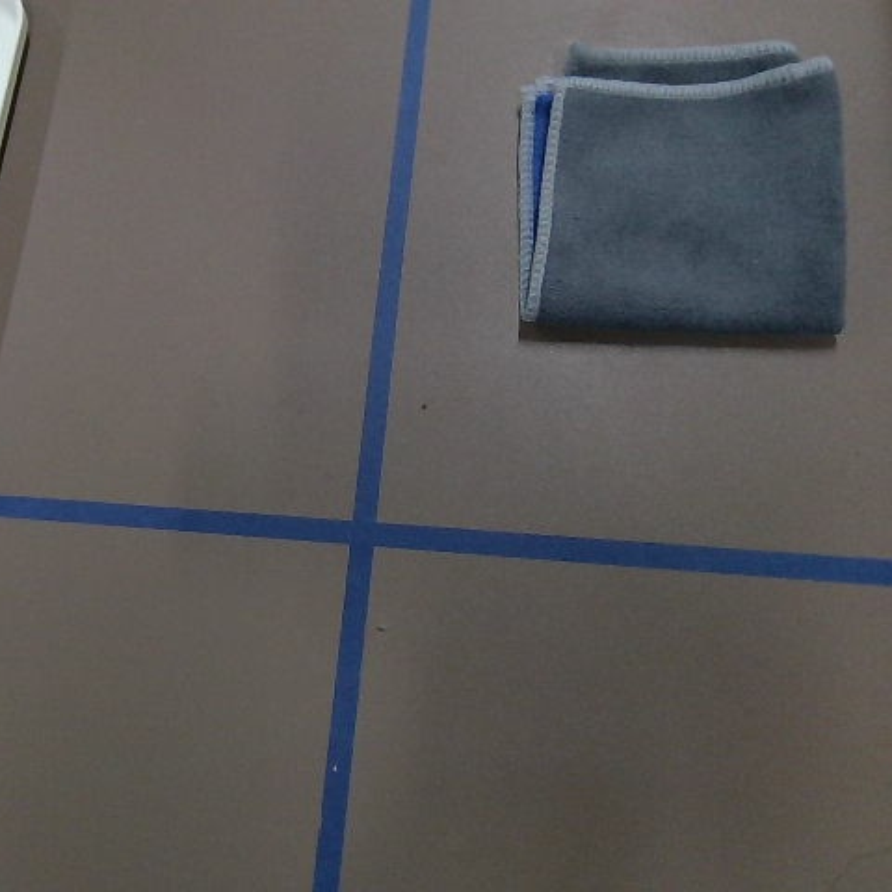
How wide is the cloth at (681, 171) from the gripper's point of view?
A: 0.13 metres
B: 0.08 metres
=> A
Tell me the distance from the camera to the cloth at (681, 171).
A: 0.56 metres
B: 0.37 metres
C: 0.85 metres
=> B
